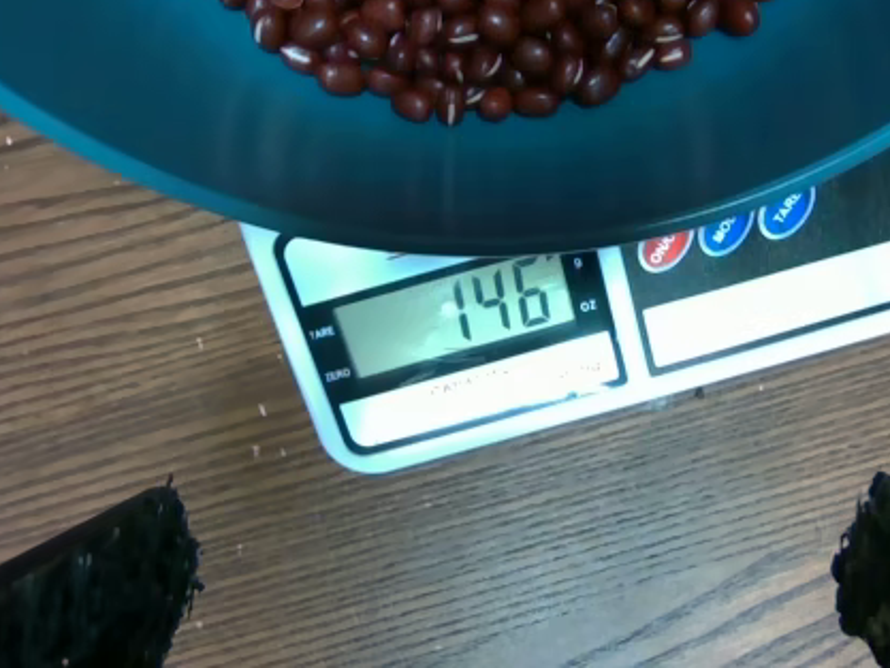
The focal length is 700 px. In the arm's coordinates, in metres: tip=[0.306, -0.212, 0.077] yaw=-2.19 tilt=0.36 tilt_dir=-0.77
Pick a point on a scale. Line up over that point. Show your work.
Scale: at (457, 351)
Where the gripper would land: (512, 399)
Error right in the picture ≈ -0.013 m
Error up in the picture ≈ 0.013 m
Picture right, in the arm's axes = (cos(yaw), sin(yaw)) = (cos(-2.19), sin(-2.19)) = (-0.580, -0.814)
Picture up, in the arm's axes = (-sin(yaw), cos(yaw)) = (0.814, -0.580)
Move = error right * picture right + error up * picture up = -0.013 * (-0.580, -0.814) + 0.013 * (0.814, -0.580) = (0.018, 0.003) m
Target = tip + move = (0.306, -0.212) + (0.018, 0.003) = (0.324, -0.209) m
Distance to move = sqrt(0.018^2 + 0.003^2) = 0.018 m
Lined up before the move (within 0.02 m)? 0.018 < 0.02, so yes
